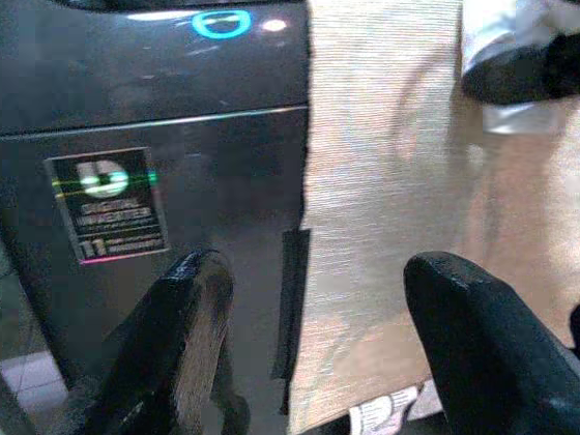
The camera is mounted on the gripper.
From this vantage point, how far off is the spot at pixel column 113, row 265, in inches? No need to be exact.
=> Its depth is about 9in.
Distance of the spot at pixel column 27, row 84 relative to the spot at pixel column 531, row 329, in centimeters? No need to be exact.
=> Close to 22cm.
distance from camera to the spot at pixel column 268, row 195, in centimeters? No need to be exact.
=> Estimated at 24cm.
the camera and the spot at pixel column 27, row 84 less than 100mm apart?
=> no
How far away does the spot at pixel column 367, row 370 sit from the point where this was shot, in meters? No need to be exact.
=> That's 0.31m.
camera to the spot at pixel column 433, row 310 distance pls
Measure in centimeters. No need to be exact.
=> 9cm.
